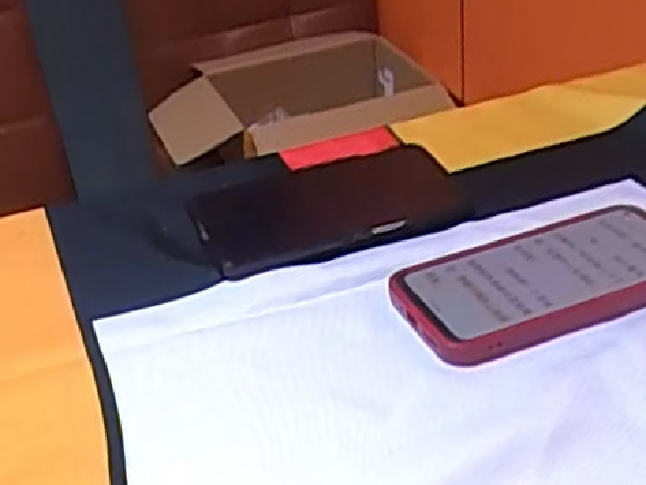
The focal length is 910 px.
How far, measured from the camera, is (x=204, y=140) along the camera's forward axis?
4.118 feet

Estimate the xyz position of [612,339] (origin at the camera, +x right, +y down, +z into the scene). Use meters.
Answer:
(0.142, 0.048, 0.450)

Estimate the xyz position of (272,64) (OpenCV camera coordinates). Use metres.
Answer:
(-0.073, -0.257, 1.318)

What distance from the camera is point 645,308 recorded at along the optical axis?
0.47 metres

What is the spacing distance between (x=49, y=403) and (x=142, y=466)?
8.9cm

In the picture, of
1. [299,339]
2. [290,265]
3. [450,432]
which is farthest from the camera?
[290,265]

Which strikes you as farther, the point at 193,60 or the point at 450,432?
the point at 193,60

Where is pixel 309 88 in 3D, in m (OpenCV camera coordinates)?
(-0.020, -0.221, 1.302)

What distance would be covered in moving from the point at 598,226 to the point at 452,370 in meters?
0.14

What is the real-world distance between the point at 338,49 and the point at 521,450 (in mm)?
977

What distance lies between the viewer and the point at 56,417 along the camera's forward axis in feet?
1.41

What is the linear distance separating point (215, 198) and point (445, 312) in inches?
7.21

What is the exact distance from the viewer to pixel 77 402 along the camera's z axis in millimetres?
439

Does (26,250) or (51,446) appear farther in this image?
(26,250)

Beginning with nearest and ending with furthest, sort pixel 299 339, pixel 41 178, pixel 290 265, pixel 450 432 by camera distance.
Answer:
pixel 450 432
pixel 299 339
pixel 290 265
pixel 41 178

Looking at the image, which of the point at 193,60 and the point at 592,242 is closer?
the point at 592,242

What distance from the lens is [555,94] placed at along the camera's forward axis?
2.179ft

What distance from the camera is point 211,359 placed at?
47.2 cm

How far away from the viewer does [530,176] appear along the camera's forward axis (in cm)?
59.4

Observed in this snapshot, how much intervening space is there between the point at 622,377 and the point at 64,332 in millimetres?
289

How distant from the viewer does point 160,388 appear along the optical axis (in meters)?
0.44

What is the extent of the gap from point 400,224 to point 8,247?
0.26 m

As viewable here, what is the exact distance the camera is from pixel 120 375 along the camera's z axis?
0.46 meters
